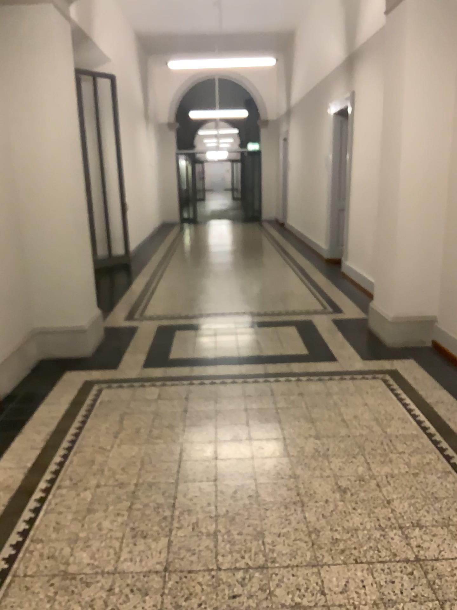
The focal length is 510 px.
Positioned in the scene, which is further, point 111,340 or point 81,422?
point 111,340

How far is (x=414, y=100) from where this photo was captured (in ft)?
13.5

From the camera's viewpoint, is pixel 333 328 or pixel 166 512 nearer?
pixel 166 512

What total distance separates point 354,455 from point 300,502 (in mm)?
538

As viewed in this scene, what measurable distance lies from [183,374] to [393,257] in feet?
6.86

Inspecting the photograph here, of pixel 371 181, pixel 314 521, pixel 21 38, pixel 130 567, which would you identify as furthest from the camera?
pixel 371 181

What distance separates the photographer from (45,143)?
406 centimetres

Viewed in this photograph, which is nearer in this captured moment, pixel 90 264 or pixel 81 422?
pixel 81 422

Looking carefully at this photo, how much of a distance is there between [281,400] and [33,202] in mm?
2473

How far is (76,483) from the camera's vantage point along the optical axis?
8.55 feet

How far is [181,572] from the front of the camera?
6.64ft

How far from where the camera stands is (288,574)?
200cm

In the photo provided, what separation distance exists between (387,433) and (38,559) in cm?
197

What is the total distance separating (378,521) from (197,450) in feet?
3.48

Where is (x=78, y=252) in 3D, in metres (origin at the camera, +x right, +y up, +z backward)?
(-1.30, 0.40, -4.48)

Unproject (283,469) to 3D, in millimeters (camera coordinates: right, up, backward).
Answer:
(292, -896, -2693)

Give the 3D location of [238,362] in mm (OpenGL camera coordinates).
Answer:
(87, -528, -4254)

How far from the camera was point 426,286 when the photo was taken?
14.3ft

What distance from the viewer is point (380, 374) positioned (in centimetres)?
391

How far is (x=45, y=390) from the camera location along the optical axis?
376 centimetres

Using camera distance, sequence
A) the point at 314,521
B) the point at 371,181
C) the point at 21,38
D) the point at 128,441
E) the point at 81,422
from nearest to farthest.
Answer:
the point at 314,521, the point at 128,441, the point at 81,422, the point at 21,38, the point at 371,181

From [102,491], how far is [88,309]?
93.4 inches

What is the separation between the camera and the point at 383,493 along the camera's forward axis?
8.10 ft
